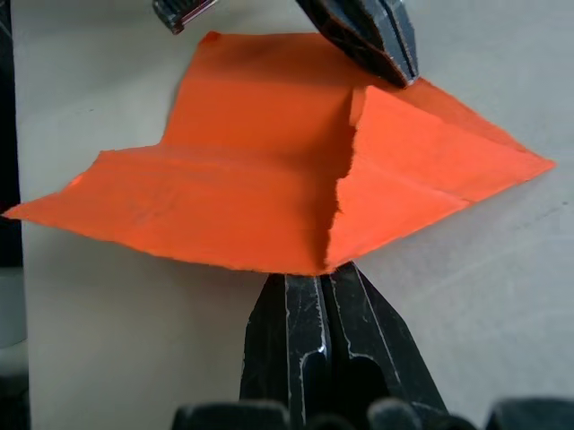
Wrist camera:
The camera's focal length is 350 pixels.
Is it point 23,137 or point 499,210 that's closer to the camera? Use a full sentence. Comparing how far point 23,137 and point 499,210 are from the camera, the nearer is point 499,210.
Report the depth value at point 145,119. Use a full sentence. Point 145,119 has a depth from the camera of 0.157 metres.
What's the length of the vector from point 439,337 to point 499,210? Use a full sentence. In the real scene, point 439,337 and point 499,210 are separated by 0.048 metres, point to point.
Is point 115,84 further away from the camera than point 439,337? (Y/N) Y
At what distance from the camera does point 191,390 appear? Use a full sentence. From the look of it, point 191,390 is 0.098 metres from the camera.
Does the gap between the lens and point 147,205 exceed 0.19 metres? (Y/N) N
How far is it from point 147,205 over to point 145,119? Use a full sentence. The distance from point 147,205 to point 145,119 is 0.076 metres.
Estimate the real-world distance between point 191,390 and point 23,137. Use a full sentence. The 3D distance between point 191,390 and point 23,137 comes to 0.138 metres.
